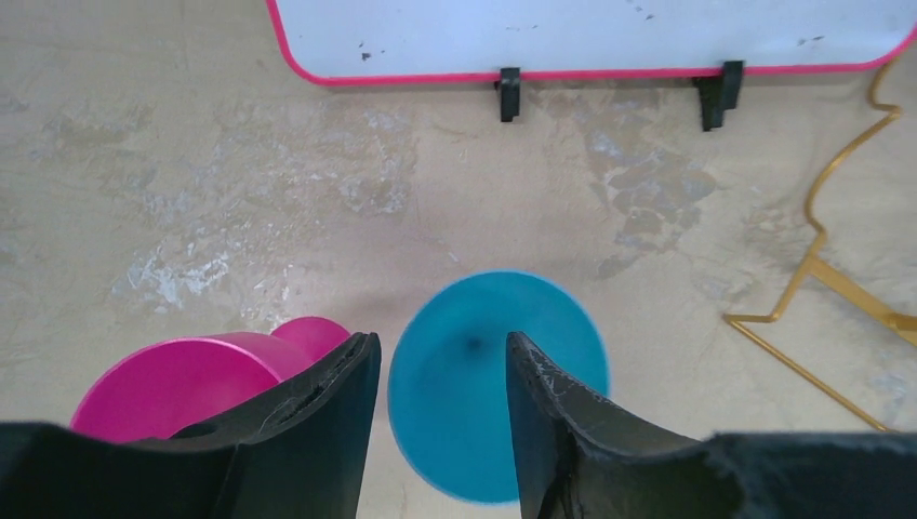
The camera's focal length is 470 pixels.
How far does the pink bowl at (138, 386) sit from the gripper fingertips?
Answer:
approx. 0.119 m
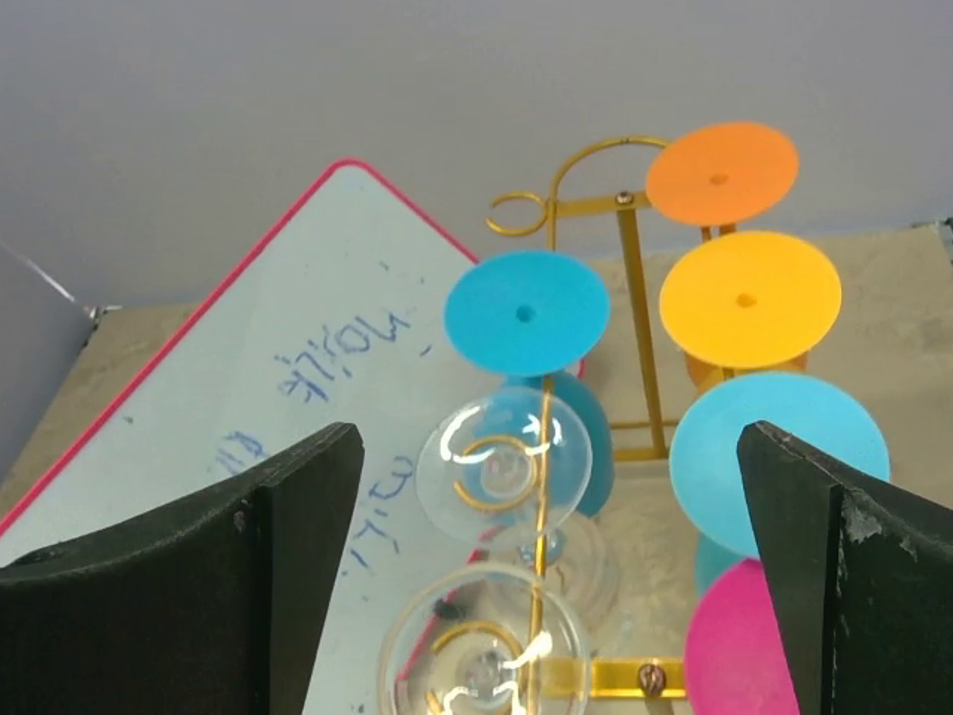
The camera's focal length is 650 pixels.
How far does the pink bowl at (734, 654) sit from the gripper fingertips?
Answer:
approx. 0.105 m
